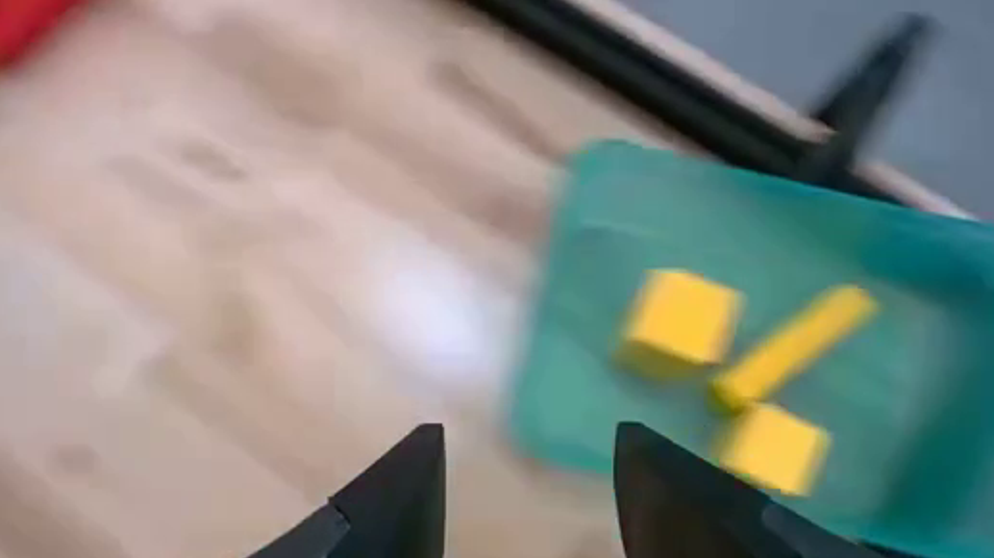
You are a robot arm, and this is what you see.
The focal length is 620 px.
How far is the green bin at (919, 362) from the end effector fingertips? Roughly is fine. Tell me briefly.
From the fingertips, the distance to the green bin at (919, 362) comes to 11 inches.

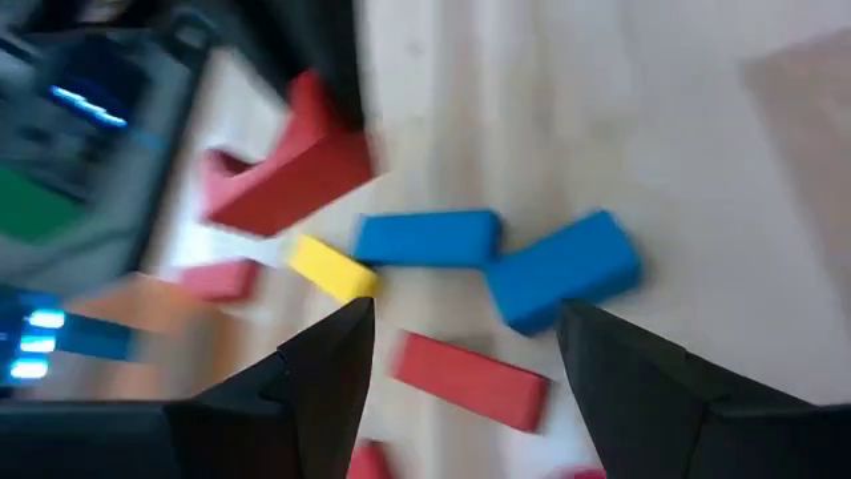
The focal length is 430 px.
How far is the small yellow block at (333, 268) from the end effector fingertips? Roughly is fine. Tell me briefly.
From the fingertips, the distance to the small yellow block at (333, 268) comes to 7 inches.

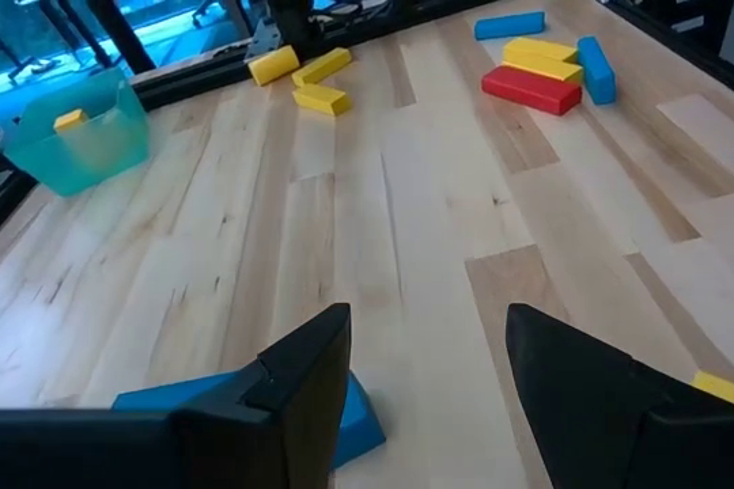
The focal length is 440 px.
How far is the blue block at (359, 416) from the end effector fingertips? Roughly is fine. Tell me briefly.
From the fingertips, the distance to the blue block at (359, 416) comes to 4 inches.

